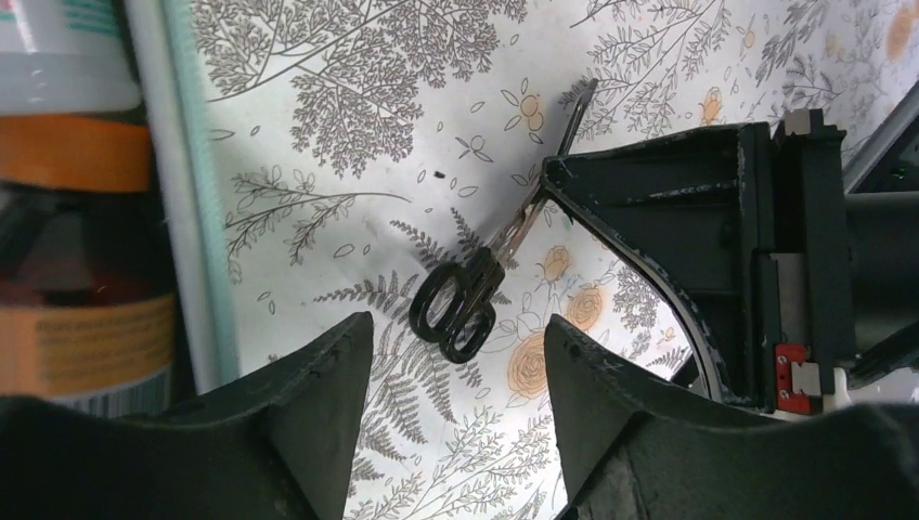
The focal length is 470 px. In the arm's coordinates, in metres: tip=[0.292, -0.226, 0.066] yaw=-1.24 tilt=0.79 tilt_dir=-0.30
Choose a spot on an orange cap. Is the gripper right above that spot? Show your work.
Orange cap: pixel (65, 152)
Going straight down, the gripper lands at: (388, 279)
Offset right in the image ≈ -0.090 m
Offset up in the image ≈ 0.055 m
Image right, in the arm's axes = (cos(yaw), sin(yaw)) = (cos(-1.24), sin(-1.24)) = (0.325, -0.946)
Image up, in the arm's axes = (-sin(yaw), cos(yaw)) = (0.946, 0.325)
Move = offset right × image right + offset up × image up = -0.090 × (0.325, -0.946) + 0.055 × (0.946, 0.325) = (0.023, 0.103) m
Goal = tip + move = (0.292, -0.226) + (0.023, 0.103) = (0.315, -0.123) m
Length of the move = √(0.023² + 0.103²) = 0.106 m
Lined up (within 0.02 m)? 0.106 ≥ 0.02, so no
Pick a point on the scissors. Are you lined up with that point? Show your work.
Scissors: pixel (467, 320)
Going straight down, the gripper lands at: (388, 279)
Offset right in the image ≈ 0.030 m
Offset up in the image ≈ -0.019 m
Image right, in the arm's axes = (cos(yaw), sin(yaw)) = (cos(-1.24), sin(-1.24)) = (0.325, -0.946)
Image up, in the arm's axes = (-sin(yaw), cos(yaw)) = (0.946, 0.325)
Move = offset right × image right + offset up × image up = 0.030 × (0.325, -0.946) + (-0.019) × (0.946, 0.325) = (-0.008, -0.035) m
Goal = tip + move = (0.292, -0.226) + (-0.008, -0.035) = (0.284, -0.261) m
Length of the move = √((-0.008)² + (-0.035)²) = 0.036 m
Lined up (within 0.02 m)? 0.036 ≥ 0.02, so no
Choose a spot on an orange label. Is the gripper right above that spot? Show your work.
Orange label: pixel (75, 351)
Going straight down, the gripper lands at: (388, 279)
Offset right in the image ≈ -0.095 m
Offset up in the image ≈ 0.012 m (as if seen from straight overhead; perspective puts the point's pixel below the landing spot)
Image right, in the arm's axes = (cos(yaw), sin(yaw)) = (cos(-1.24), sin(-1.24)) = (0.325, -0.946)
Image up, in the arm's axes = (-sin(yaw), cos(yaw)) = (0.946, 0.325)
Move = offset right × image right + offset up × image up = -0.095 × (0.325, -0.946) + 0.012 × (0.946, 0.325) = (-0.020, 0.094) m
Goal = tip + move = (0.292, -0.226) + (-0.020, 0.094) = (0.272, -0.132) m
Length of the move = √((-0.020)² + 0.094²) = 0.096 m
Lined up (within 0.02 m)? 0.096 ≥ 0.02, so no
